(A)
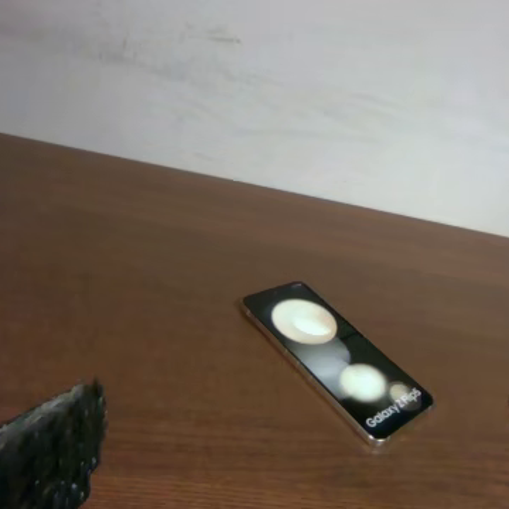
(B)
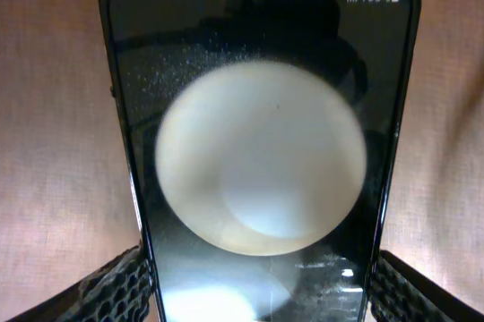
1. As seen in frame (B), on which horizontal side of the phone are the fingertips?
left
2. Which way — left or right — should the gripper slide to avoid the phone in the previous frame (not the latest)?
left
